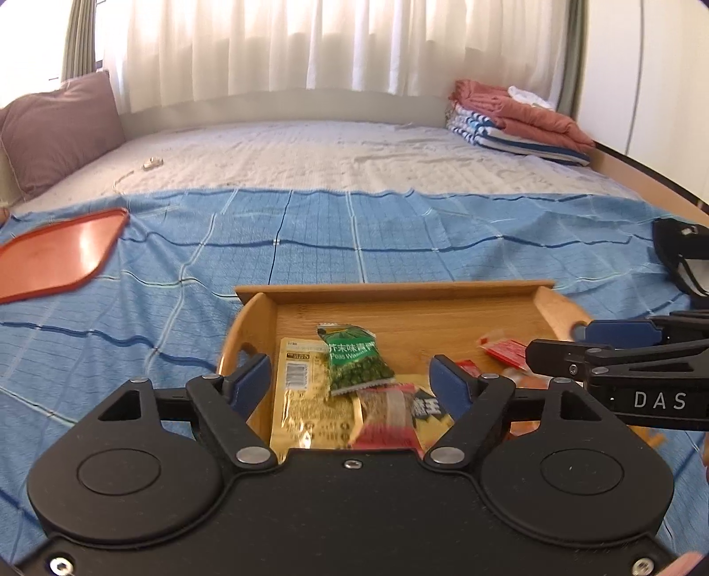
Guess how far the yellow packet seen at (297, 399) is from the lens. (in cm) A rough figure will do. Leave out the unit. 24
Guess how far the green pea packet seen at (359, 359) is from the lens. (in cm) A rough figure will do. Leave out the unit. 25
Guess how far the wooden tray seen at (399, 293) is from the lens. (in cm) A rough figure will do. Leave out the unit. 34
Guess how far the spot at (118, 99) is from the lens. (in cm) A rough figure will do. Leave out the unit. 107
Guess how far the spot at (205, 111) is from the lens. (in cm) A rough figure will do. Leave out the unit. 122
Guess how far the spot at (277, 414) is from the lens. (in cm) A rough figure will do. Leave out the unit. 22
